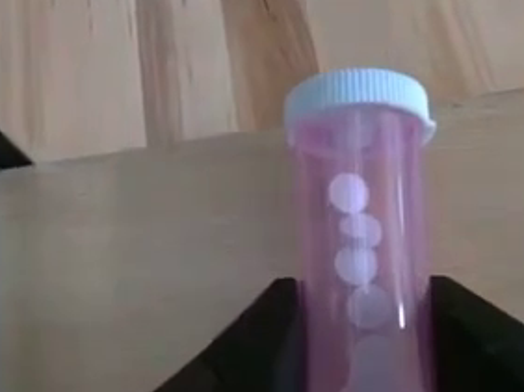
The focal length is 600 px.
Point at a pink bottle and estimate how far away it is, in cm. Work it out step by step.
Pixel: (359, 117)
Edge pixels: (303, 268), (428, 265)
Size in the image = sqrt((428 - 303)^2 + (268 - 265)^2) = 125 px
True size ≈ 2.0 cm
Depth = focal length * true size / size in the image = 600 * 2.0 / 125 = 9.6 cm
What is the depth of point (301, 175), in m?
0.104
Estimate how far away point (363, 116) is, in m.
0.101
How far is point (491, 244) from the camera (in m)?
0.121
